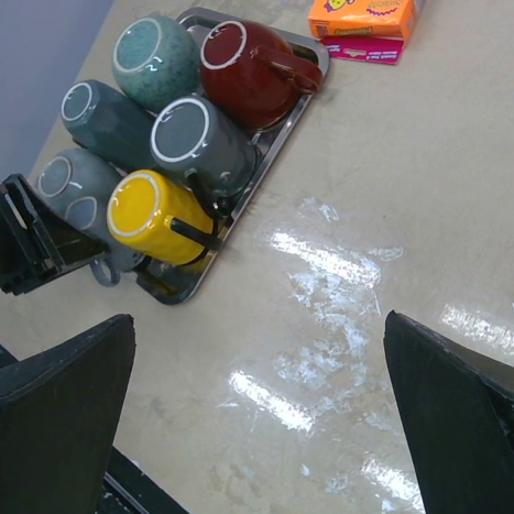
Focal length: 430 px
If this photo were turned upside down, which would then appear lower in it: the dark mug at pixel column 254, row 77 or the yellow mug at pixel column 156, row 217?
the dark mug
Suppose the yellow mug at pixel column 156, row 217 and the dark mug at pixel column 254, row 77 switched positions. On which side of the yellow mug at pixel column 156, row 217 would the dark mug at pixel column 254, row 77 then be, right or left?
left
If you extend the line from the dark mug at pixel column 254, row 77 through the yellow mug at pixel column 156, row 217 beyond the yellow mug at pixel column 156, row 217, does it keep heading right or left horizontally?
left
Would cropping away the right half of this picture keep the part of the metal tray at pixel column 171, row 283 in view?
yes
